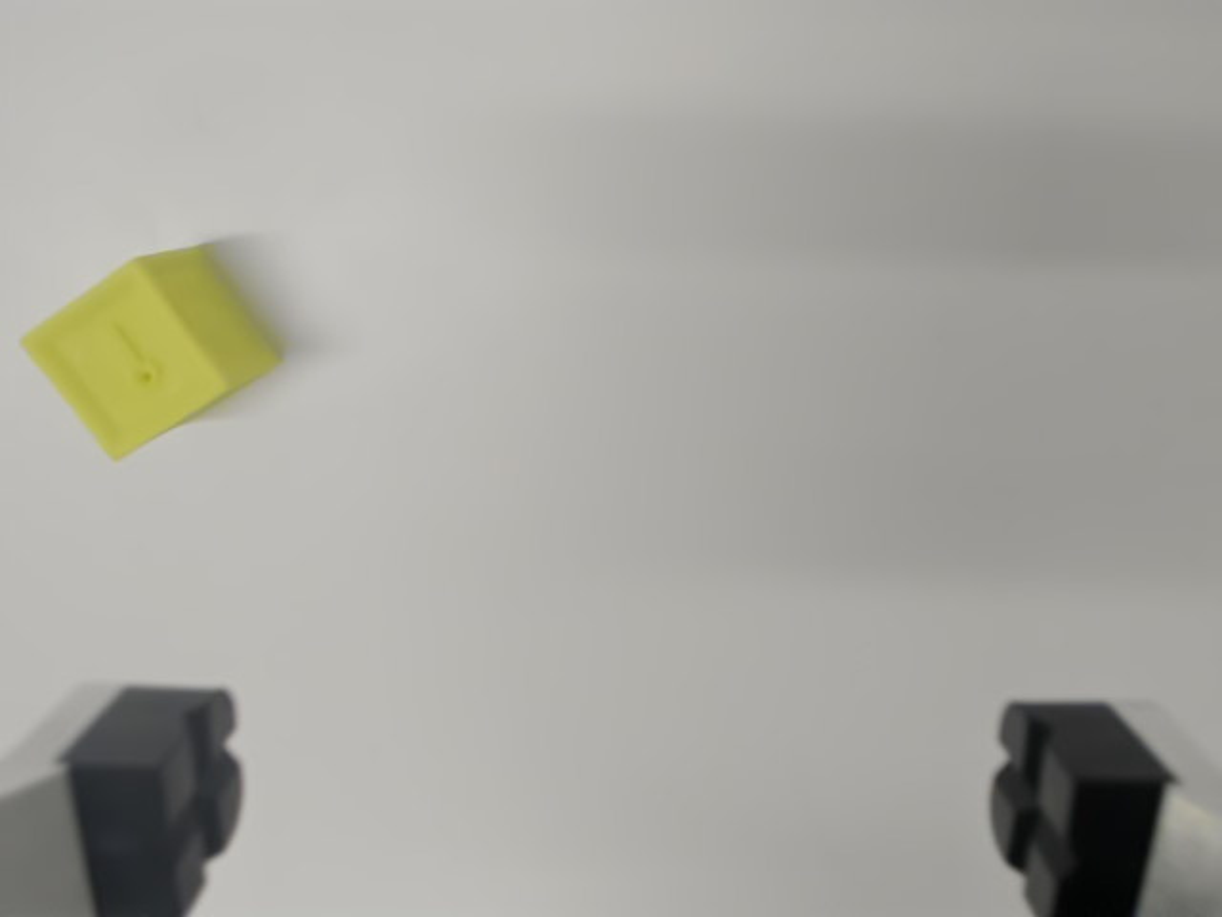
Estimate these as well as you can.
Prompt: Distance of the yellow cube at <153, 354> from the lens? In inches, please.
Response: Close to 13.6 in.

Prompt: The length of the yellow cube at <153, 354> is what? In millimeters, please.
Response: It measures roughly 77 mm.

